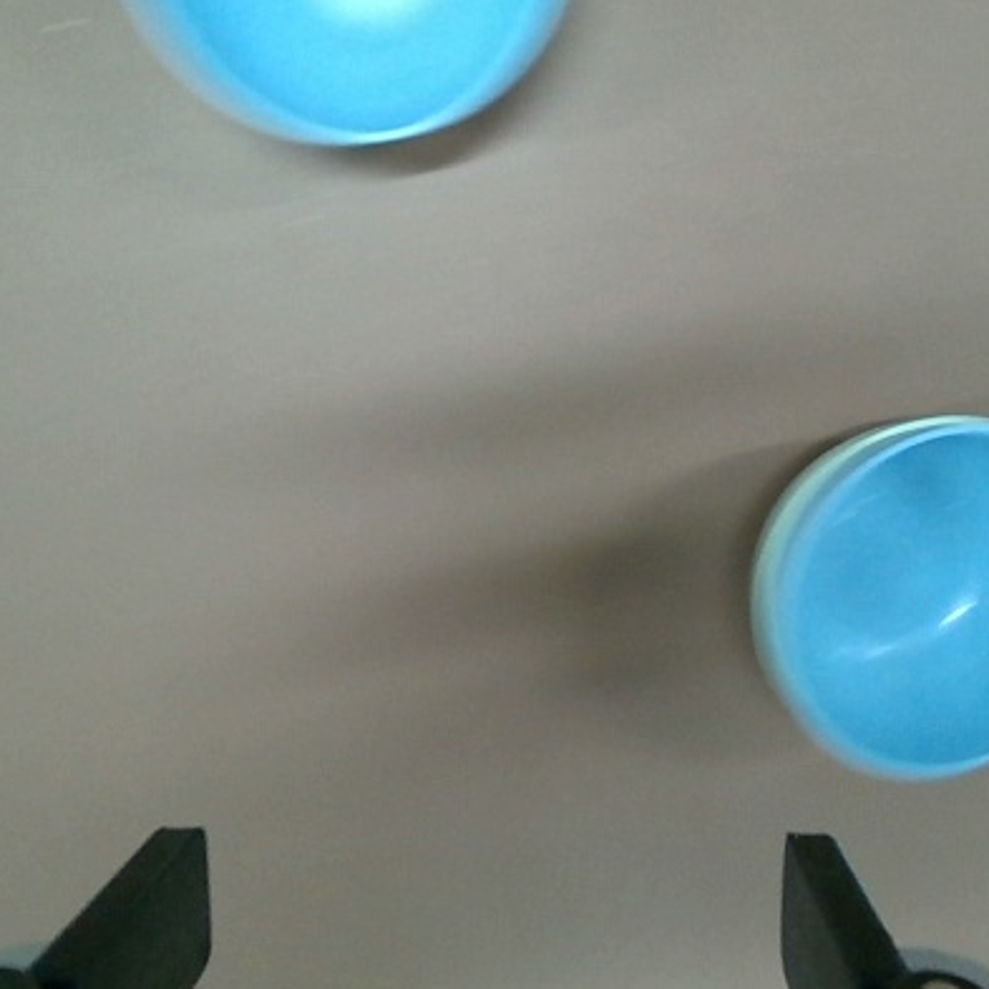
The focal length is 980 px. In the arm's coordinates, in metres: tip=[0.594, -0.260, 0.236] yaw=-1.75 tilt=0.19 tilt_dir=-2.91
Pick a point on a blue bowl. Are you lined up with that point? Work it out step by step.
Blue bowl: at (944, 602)
Going straight down, the gripper lands at: (490, 488)
Gap right in the picture ≈ 0.193 m
Gap up in the picture ≈ -0.057 m
Picture right, in the arm's axes = (cos(yaw), sin(yaw)) = (cos(-1.75), sin(-1.75)) = (-0.178, -0.984)
Picture up, in the arm's axes = (-sin(yaw), cos(yaw)) = (0.984, -0.178)
Move = gap right × picture right + gap up × picture up = 0.193 × (-0.178, -0.984) + (-0.057) × (0.984, -0.178) = (-0.090, -0.180) m
Goal = tip + move = (0.594, -0.260) + (-0.090, -0.180) = (0.504, -0.440) m
Distance to move = √((-0.090)² + (-0.180)²) = 0.201 m
Lined up (within 0.02 m)? 0.201 ≥ 0.02, so no
